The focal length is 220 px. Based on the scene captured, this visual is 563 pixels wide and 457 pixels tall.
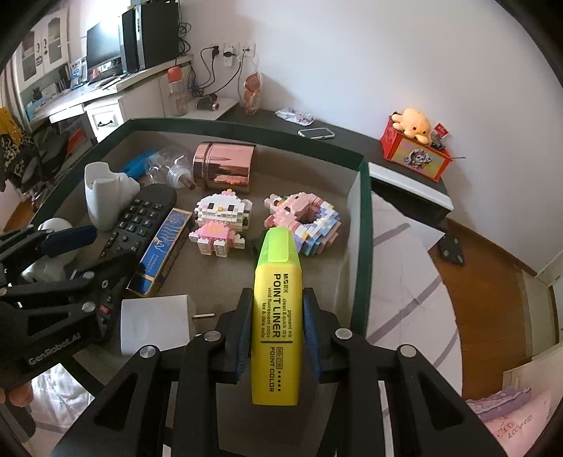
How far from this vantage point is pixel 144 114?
71.9 centimetres

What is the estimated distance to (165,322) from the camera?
11.0cm

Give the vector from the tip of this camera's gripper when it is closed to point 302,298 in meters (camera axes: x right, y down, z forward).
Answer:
(0.012, -0.006, -0.019)

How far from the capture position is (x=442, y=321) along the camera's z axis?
146 millimetres

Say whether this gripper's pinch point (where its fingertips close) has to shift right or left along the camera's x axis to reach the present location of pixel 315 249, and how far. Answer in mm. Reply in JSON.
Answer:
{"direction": "right", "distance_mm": 28}

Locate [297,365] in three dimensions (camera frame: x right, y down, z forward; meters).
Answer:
(0.010, 0.059, 0.090)

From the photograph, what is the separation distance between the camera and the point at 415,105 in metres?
0.752

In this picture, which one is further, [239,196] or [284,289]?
[239,196]

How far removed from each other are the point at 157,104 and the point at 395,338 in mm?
1166

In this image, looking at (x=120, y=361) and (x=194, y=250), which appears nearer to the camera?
(x=120, y=361)

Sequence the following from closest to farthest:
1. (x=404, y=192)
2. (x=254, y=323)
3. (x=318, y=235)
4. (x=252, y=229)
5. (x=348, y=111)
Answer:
(x=254, y=323), (x=318, y=235), (x=252, y=229), (x=404, y=192), (x=348, y=111)

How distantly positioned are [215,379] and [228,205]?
0.401ft

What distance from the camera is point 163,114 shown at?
0.840m

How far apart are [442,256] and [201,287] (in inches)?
55.79

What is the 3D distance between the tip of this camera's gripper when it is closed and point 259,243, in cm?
4.9

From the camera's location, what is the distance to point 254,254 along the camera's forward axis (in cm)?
16.4

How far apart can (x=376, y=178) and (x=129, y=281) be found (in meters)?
0.865

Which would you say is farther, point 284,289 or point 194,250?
point 194,250

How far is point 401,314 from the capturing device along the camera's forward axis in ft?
0.487

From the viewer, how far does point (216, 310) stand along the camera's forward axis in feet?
0.456

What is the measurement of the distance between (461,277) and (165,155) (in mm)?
1569

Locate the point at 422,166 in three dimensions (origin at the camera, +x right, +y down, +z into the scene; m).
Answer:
(0.682, -0.347, 0.805)

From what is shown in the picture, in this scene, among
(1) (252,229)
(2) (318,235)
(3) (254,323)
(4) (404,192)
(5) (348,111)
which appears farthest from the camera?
(5) (348,111)

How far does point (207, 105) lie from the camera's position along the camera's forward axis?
34.34 inches

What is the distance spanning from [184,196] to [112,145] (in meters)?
0.125

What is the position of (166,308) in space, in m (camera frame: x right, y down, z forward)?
(-0.067, 0.041, 0.115)

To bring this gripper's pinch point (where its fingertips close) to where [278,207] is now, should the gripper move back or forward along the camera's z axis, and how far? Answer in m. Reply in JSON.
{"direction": "forward", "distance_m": 0.042}
